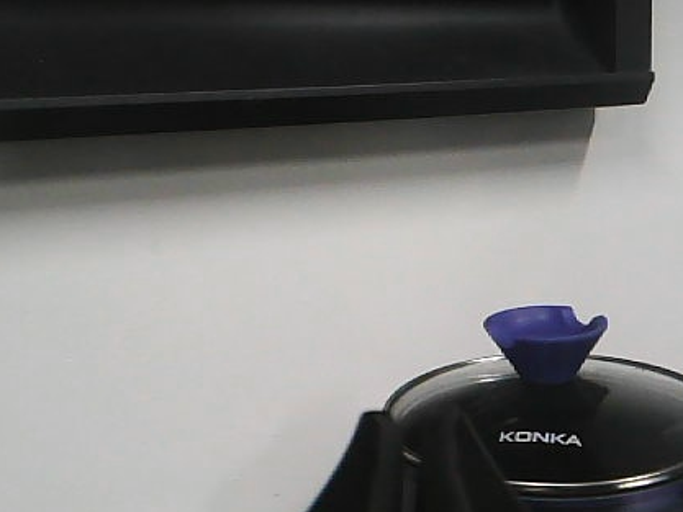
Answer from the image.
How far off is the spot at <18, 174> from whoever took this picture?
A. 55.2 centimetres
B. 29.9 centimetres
A
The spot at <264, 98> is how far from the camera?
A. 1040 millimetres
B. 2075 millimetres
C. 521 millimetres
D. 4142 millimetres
C
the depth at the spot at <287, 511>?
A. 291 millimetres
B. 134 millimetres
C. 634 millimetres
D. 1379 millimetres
C
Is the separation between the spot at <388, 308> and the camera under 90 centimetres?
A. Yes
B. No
A
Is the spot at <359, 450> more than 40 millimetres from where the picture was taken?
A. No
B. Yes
B
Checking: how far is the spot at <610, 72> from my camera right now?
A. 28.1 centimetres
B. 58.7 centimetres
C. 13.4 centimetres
B
